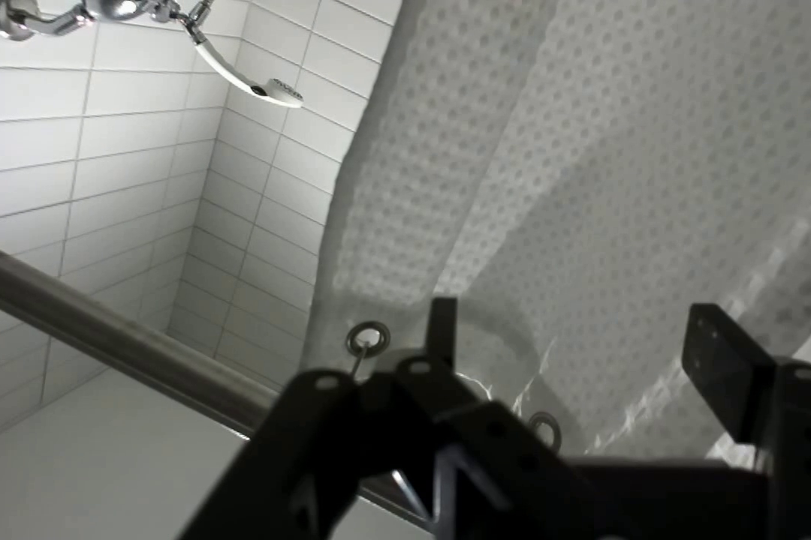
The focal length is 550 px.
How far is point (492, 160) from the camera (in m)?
0.235
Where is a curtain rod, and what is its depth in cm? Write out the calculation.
Pixel: (129, 330)
Edges: (112, 366), (135, 322)
Apparent span = sqrt((135 - 112)**2 + (366 - 322)**2) = 50 px
True span ~ 2.4 cm
Distance = focal length * true span / apparent span = 550 * 2.4 / 50 = 26.4 cm
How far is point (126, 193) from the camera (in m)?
1.030
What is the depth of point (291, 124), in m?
1.174
